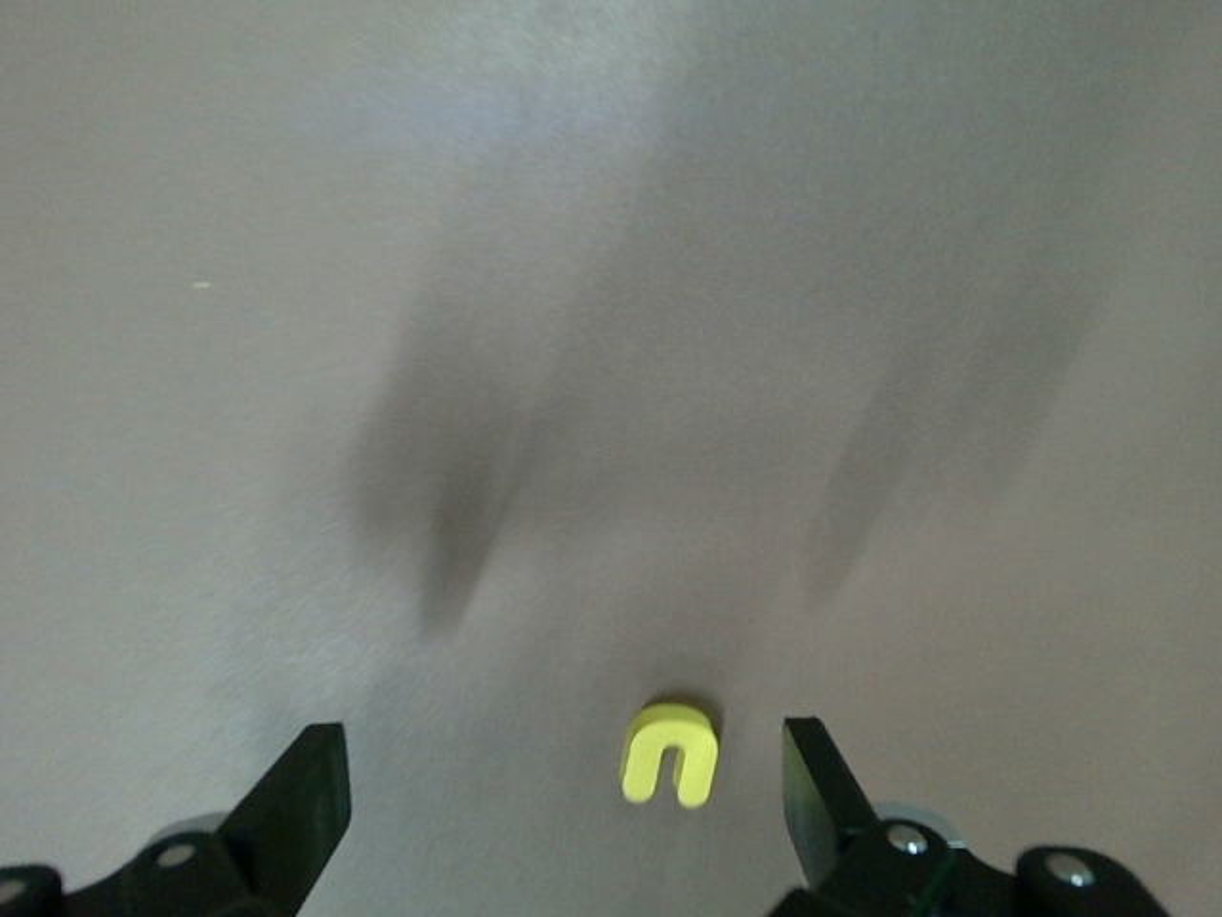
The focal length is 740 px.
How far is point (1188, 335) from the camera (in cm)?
18.1
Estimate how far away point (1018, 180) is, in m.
0.17
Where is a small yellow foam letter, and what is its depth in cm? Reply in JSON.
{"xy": [663, 726], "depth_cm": 18.3}
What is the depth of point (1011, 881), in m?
0.10
